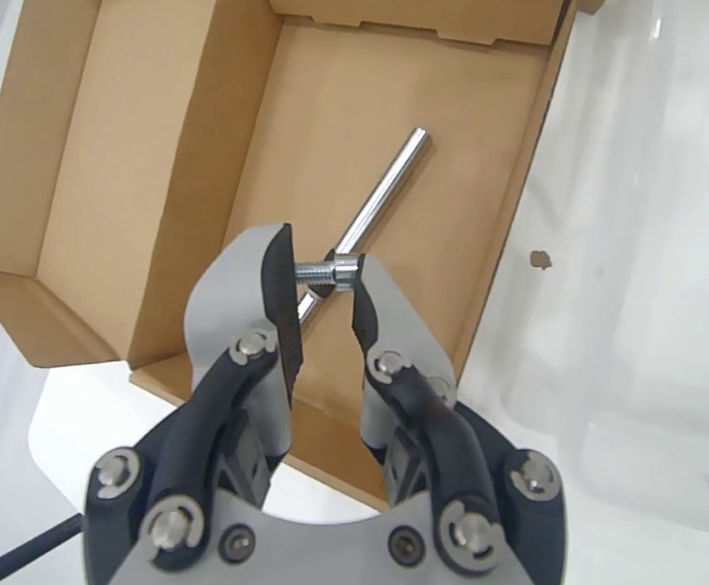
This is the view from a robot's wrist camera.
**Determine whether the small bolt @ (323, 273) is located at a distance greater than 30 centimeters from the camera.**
no

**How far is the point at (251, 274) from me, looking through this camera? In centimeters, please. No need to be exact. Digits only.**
11

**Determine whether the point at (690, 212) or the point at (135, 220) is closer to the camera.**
point at (690, 212)

